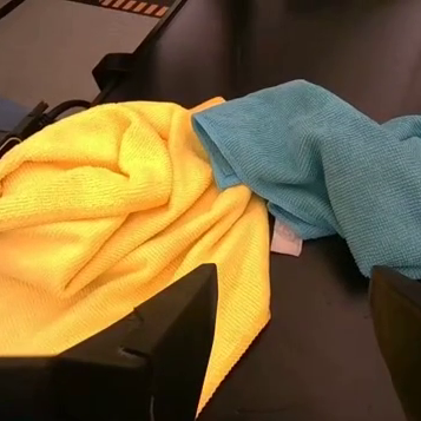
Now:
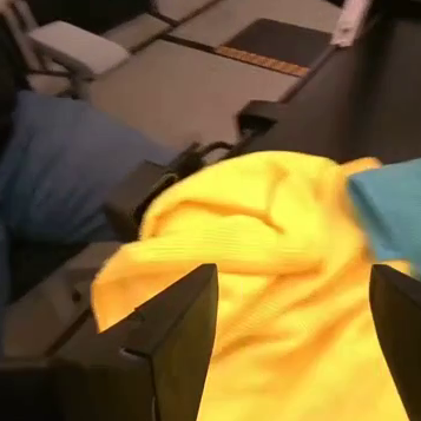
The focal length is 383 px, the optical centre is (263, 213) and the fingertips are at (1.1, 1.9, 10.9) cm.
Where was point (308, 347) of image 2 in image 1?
[161, 274]
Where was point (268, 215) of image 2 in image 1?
[116, 162]
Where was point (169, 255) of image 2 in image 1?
[12, 213]
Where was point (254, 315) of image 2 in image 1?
[105, 255]
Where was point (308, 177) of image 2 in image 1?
[154, 122]
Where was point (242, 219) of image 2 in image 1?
[85, 170]
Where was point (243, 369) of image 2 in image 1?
[102, 305]
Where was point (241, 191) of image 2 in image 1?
[86, 144]
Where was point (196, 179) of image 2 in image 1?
[36, 139]
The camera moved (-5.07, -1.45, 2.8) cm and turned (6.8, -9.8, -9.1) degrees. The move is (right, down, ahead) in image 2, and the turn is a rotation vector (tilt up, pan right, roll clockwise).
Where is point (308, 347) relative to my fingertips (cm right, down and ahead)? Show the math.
Same point in image 1: (161, 274)
Lens distortion: small
Without the rotation = (161, 274) rotated by (-6.8, 9.8, 9.1) degrees = (215, 307)
Shift in x = 215 - 308 = -93 px
Pixels from centre = 215 - 263 = -48 px
Depth = (focal length * move right - pixels from centre * move ahead) / shift = (383 * (-5.07) - (-48) * 2.8) / (-93) = (-1941.81 - (-134.4)) / (-93) = -1807.41 / (-93) = 19.4 cm
Right of the camera = (x - centre x) * depth / focal length = (308 - 263) * 19.4 / 383 = 2.3 cm
Down from the camera = (y - centre y) * depth / focal length = (347 - 213) * 19.4 / 383 = 6.8 cm
Offset = (right, down, depth) - fingertips = (2.3, 6.8, 19.4) - (1.1, 1.9, 10.9) = (1.2, 4.9, 8.5) cm
Is that point where the fingertips would close? no
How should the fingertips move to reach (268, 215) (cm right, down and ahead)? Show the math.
Same point in image 1: (116, 162)
Lens distortion: small
Without the rotation = (116, 162) rotated by (-6.8, 9.8, 9.1) degrees = (194, 193)
Shift in x = 194 - 268 = -74 px
Pixels from centre = 194 - 263 = -69 px
Depth = (focal length * move right - pixels from centre * move ahead) / shift = (383 * (-5.07) - (-69) * 2.8) / (-74) = (-1941.81 - (-193.2)) / (-74) = -1748.61 / (-74) = 23.6 cm
Right of the camera = (x - centre x) * depth / focal length = (268 - 263) * 23.6 / 383 = 0.3 cm
Down from the camera = (y - centre y) * depth / focal length = (215 - 213) * 23.6 / 383 = 0.1 cm
Offset = (right, down, depth) - fingertips = (0.3, 0.1, 23.6) - (1.1, 1.9, 10.9) = (-0.8, -1.8, 12.7) cm
Is that point where the fingertips would close? no
